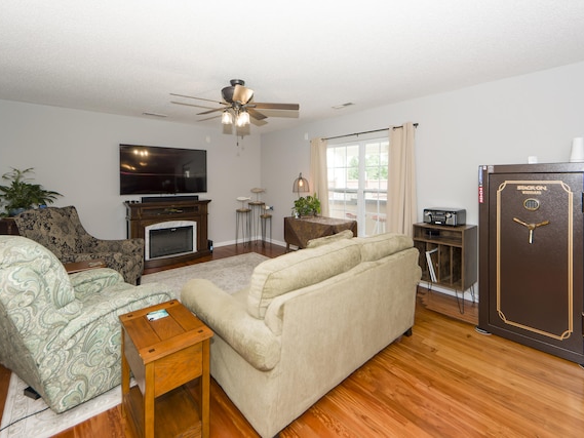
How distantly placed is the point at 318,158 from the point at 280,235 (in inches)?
74.7

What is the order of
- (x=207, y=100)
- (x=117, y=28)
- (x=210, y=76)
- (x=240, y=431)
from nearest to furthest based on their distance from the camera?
(x=240, y=431) → (x=117, y=28) → (x=210, y=76) → (x=207, y=100)

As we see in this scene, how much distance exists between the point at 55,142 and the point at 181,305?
4078 millimetres

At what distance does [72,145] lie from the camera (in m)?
4.57

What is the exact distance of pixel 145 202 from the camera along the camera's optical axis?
5086 mm

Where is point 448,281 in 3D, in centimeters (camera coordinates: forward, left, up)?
(339, -174, -70)

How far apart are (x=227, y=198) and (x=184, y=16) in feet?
14.6

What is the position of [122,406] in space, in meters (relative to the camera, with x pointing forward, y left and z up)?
(1.82, 0.99, -1.10)

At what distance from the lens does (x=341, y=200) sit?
16.7 ft

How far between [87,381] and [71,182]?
3762mm

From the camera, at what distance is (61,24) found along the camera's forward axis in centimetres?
212

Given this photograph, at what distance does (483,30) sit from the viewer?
2.14 meters

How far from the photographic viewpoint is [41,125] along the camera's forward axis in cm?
431

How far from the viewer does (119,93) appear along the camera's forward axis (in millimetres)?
3706

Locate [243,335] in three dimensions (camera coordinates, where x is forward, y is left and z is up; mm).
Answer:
(1511, 236, -575)

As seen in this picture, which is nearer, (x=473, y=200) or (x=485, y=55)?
(x=485, y=55)

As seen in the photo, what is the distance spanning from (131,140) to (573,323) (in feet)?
19.3

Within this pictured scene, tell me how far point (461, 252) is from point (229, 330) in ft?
8.91

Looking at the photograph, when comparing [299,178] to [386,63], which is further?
[299,178]

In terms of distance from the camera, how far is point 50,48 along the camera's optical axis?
8.19 feet

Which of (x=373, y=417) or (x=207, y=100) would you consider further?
(x=207, y=100)

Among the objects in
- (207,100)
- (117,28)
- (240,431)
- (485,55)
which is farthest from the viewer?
(207,100)

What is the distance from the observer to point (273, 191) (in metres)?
6.45
